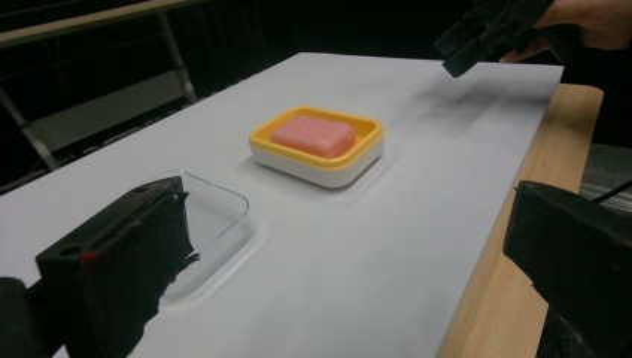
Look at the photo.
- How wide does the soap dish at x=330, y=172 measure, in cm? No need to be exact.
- 14 centimetres.
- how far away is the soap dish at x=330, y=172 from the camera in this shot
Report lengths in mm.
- 294 millimetres.
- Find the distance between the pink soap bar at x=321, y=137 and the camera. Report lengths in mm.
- 314 millimetres.
